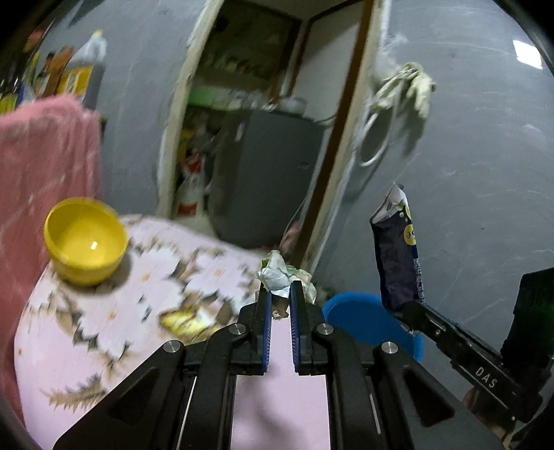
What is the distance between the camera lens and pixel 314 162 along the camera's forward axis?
1.253 meters

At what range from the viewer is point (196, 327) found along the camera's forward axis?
23.9cm

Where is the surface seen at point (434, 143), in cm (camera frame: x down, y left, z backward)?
(-33.9, -58.9, -58.8)

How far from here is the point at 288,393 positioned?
203mm

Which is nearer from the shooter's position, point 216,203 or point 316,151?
point 316,151

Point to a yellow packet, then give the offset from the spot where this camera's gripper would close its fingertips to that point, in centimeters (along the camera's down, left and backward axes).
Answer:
[185, 322], offset (7.9, 11.8, -10.6)

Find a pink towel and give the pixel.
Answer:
[45, 163]

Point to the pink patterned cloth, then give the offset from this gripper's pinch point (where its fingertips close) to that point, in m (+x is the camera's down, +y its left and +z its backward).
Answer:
[145,277], offset (0.033, 0.201, -0.143)

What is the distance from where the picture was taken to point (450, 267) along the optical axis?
550mm

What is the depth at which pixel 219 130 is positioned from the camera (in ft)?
4.477

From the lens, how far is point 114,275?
0.803ft

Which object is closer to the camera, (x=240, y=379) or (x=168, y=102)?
(x=240, y=379)

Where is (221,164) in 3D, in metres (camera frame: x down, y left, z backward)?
(-0.448, 0.373, -1.307)

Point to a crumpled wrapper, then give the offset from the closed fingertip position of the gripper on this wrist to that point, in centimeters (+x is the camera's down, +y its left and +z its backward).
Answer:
[282, 273], offset (-1.2, -0.3, 1.6)

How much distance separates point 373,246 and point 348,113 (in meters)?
0.610

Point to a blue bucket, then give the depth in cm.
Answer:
(357, 315), 52.9 cm

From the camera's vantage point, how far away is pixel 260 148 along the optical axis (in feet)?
3.443

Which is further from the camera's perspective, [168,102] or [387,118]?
[387,118]

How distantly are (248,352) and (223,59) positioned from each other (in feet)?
6.843

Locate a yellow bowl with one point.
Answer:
(86, 241)

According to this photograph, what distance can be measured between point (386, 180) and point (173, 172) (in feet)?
2.745

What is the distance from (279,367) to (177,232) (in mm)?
301

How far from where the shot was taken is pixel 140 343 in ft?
0.612
